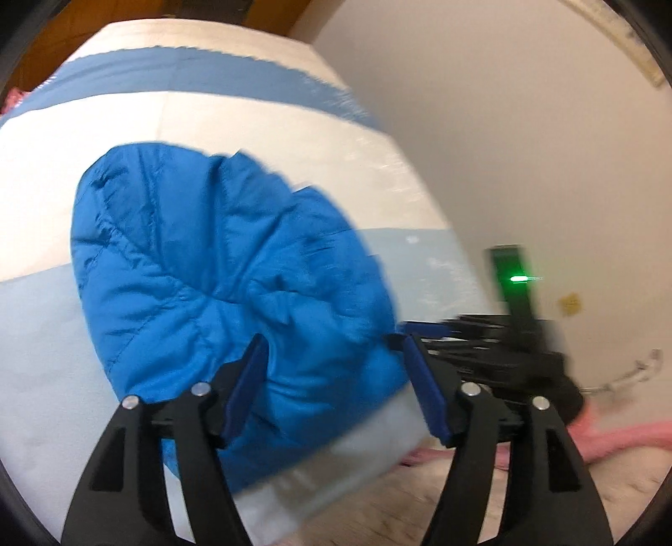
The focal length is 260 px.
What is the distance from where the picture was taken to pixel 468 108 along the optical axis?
52.1 centimetres

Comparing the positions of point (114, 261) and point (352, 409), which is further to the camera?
point (352, 409)

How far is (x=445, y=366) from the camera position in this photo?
0.295ft

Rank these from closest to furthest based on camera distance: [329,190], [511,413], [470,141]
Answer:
[511,413], [329,190], [470,141]

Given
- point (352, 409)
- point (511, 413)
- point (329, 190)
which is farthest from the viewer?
point (329, 190)

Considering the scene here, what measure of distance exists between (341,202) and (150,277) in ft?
0.997

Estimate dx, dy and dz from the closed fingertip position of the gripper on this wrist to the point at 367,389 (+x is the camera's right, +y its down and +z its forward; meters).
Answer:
(0.032, 0.079, 0.106)

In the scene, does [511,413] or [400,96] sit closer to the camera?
[511,413]

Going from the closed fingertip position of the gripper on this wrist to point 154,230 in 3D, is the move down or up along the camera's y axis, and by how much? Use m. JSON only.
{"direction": "up", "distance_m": 0.074}

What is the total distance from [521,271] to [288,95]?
603 millimetres

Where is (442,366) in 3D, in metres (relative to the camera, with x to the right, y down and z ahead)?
(0.042, 0.036, 0.090)

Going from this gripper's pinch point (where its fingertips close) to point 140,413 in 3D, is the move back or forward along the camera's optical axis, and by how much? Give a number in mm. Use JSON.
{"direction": "back", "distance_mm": 76}

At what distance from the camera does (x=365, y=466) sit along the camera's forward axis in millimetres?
227

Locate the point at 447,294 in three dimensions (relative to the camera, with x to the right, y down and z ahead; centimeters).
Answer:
(21.5, 3.8, 46.2)

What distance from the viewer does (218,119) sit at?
1.115 ft

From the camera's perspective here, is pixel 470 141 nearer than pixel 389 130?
Yes

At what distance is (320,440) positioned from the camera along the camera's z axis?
0.197m

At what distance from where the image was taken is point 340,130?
0.537 meters

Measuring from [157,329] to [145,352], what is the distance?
0.022 metres

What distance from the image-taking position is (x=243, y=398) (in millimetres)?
81

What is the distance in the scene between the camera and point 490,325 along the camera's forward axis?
22.5 centimetres

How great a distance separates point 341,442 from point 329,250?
0.202 meters

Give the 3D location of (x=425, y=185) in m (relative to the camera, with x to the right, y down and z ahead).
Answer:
(0.261, -0.259, 0.684)

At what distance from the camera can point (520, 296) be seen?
143 mm

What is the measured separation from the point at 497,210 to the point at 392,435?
1.861 ft

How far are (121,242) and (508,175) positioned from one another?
73.7cm

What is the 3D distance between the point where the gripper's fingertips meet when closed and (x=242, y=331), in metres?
0.111
